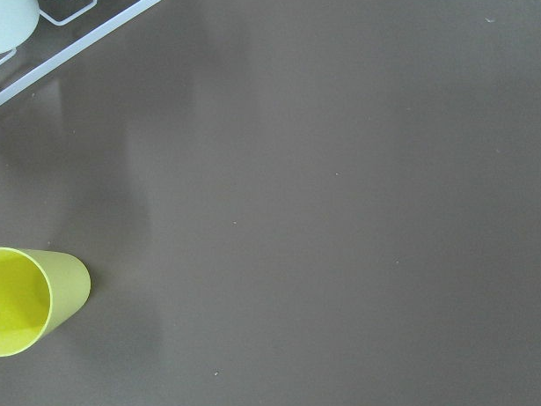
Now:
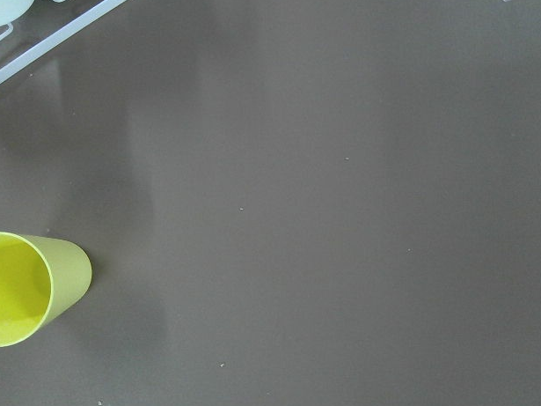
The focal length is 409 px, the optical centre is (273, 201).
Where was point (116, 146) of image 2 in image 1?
[114, 162]
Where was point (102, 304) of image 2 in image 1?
[100, 314]
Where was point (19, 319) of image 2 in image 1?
[20, 329]
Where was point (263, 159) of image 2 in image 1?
[255, 175]
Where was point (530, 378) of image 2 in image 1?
[515, 386]
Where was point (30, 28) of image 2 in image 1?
[32, 50]
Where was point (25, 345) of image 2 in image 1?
[26, 355]
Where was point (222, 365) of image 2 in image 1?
[215, 373]
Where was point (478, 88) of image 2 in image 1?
[462, 105]
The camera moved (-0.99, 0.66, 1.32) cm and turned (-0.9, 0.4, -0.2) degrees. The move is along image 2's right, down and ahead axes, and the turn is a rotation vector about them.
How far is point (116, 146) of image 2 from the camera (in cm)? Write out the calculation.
Same point in image 1: (114, 162)
Lens distortion: small
Corrected for the turn = (114, 162) rotated by (0.9, -0.4, 0.2) degrees = (111, 155)
Shift in y = 155 - 146 = 9 px, too small to triangulate
Depth ≈ 35.1 cm
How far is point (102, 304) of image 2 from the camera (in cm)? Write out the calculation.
Same point in image 1: (100, 314)
Lens distortion: small
Corrected for the turn = (100, 314) rotated by (0.9, -0.4, 0.2) degrees = (97, 307)
Shift in x = 97 - 102 = -5 px, too small to triangulate
Depth ≈ 34.5 cm
